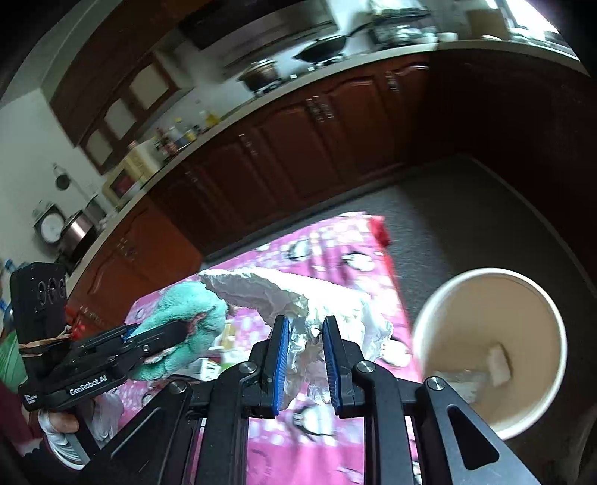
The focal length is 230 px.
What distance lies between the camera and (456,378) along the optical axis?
1.229 feet

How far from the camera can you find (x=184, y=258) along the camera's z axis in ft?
4.786

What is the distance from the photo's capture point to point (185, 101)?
4.128ft

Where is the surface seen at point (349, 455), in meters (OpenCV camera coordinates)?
(0.041, 0.160, 0.142)

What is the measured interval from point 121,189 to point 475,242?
7.505 ft

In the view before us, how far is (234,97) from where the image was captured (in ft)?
4.216

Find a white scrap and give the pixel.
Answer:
(498, 364)

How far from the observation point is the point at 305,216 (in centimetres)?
144.6

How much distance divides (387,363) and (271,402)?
7.27 inches

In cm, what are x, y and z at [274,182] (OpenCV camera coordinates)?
(-14.9, -47.7, 127.4)

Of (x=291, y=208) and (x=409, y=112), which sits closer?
(x=409, y=112)

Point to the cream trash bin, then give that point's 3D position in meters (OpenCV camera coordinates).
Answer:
(485, 344), at (0.412, 0.176, 0.368)

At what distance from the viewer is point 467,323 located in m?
0.375

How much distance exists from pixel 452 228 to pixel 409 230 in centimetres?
21.9

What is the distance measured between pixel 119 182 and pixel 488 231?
2.361 meters

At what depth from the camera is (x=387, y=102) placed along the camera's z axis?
0.918 metres

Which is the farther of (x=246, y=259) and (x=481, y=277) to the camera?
(x=246, y=259)

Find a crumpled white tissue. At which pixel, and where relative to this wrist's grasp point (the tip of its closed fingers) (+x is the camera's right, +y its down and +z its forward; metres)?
(298, 302), offset (-0.002, -0.017, -0.010)

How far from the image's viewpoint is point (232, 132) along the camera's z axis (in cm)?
104.1

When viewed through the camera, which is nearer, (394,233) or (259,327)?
(259,327)
